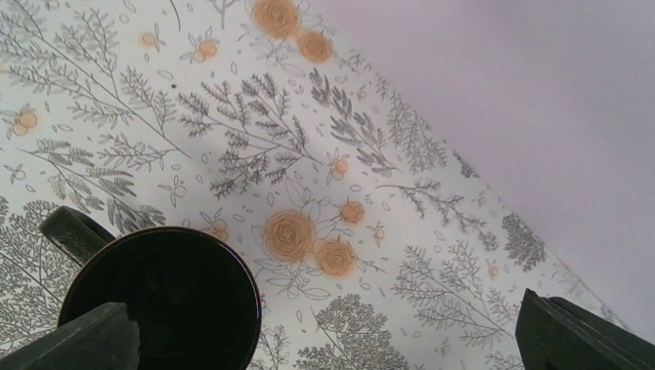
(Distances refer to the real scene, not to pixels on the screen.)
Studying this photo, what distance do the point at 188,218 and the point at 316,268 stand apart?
0.10m

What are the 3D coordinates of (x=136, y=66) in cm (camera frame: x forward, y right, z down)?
(29.9, -13.8, -8.5)

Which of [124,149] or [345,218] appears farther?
[345,218]

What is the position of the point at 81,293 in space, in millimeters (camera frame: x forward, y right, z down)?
(175, -103, 45)

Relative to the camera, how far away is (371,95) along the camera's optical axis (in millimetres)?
363

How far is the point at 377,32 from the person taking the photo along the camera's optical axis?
333mm

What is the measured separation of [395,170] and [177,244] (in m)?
0.21

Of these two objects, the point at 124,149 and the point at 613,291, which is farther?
the point at 613,291

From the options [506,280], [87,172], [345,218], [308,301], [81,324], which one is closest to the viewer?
[81,324]

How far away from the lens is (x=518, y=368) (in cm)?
37.0

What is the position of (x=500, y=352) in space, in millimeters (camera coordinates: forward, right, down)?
(364, 149, 145)

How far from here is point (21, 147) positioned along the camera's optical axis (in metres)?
0.27

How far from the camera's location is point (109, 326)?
87 mm

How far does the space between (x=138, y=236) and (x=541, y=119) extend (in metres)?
0.27

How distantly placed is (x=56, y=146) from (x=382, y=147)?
24.1 cm

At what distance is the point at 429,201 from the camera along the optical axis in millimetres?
366

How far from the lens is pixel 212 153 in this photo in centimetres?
30.9

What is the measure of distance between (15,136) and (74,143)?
0.112 ft

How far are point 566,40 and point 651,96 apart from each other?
0.06 m

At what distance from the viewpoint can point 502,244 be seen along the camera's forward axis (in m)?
0.39

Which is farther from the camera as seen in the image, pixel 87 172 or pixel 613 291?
pixel 613 291

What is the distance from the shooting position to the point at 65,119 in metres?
0.28

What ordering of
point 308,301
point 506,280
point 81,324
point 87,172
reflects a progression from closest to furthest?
point 81,324 < point 87,172 < point 308,301 < point 506,280
